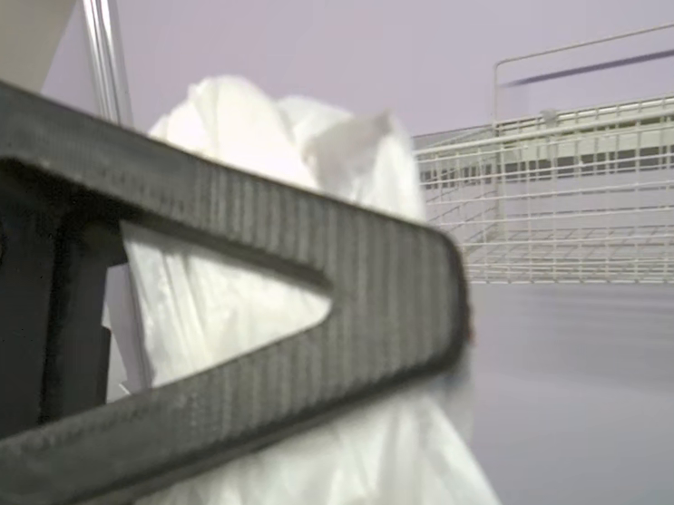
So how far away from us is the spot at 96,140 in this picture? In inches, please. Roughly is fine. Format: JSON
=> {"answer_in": 3}
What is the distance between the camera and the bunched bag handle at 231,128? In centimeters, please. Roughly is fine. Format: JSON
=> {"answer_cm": 9}
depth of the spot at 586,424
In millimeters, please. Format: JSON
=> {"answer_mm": 574}
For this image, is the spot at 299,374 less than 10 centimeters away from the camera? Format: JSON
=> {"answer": true}
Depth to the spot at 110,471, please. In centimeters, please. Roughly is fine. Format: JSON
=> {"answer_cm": 7}
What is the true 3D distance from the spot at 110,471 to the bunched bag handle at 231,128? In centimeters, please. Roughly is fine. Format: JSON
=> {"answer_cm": 5}
